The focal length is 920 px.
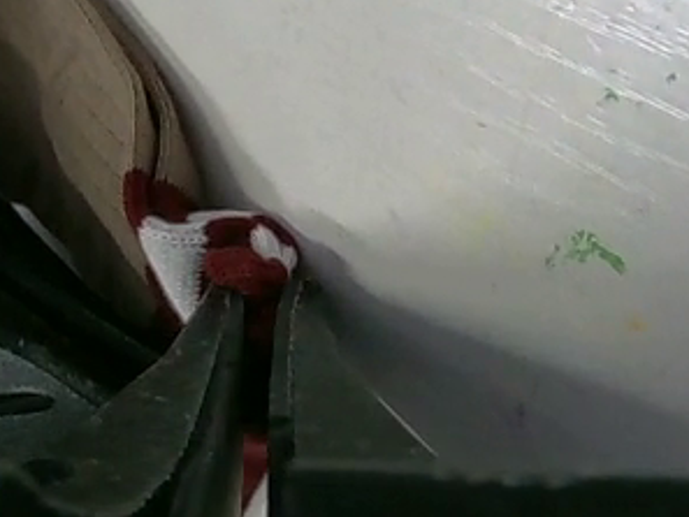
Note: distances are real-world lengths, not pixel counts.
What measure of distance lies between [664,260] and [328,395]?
1.43 inches

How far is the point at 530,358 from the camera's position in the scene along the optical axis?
0.113m

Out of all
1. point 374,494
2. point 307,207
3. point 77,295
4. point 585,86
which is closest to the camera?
point 374,494

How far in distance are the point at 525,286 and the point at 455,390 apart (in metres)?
0.026

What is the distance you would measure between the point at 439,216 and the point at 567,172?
2.3cm

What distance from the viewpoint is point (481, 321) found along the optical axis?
0.118 metres

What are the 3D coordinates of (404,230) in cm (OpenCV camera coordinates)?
(0.8, -0.4, 12.3)

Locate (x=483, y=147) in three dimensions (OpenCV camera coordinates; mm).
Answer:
(16, -13, 105)

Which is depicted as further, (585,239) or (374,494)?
(585,239)

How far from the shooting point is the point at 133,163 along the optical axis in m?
0.160

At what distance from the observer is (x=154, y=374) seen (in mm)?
102

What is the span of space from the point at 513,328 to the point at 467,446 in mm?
26

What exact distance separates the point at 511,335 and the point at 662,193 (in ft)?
0.104

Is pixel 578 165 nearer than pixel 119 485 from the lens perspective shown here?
No

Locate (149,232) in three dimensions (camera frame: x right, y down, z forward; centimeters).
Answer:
(-3.3, -0.4, 15.4)

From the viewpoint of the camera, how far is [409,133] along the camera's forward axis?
0.114m

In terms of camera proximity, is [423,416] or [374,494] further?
[423,416]

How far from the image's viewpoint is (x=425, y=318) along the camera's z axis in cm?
12.8

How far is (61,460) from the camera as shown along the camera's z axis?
77mm

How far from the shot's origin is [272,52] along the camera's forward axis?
130 mm

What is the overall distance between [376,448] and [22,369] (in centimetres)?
10.9

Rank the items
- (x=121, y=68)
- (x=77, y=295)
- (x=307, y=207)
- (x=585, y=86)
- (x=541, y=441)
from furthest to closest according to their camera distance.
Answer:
(x=77, y=295) > (x=121, y=68) > (x=307, y=207) > (x=541, y=441) > (x=585, y=86)

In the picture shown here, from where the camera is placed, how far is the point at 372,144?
0.121 m
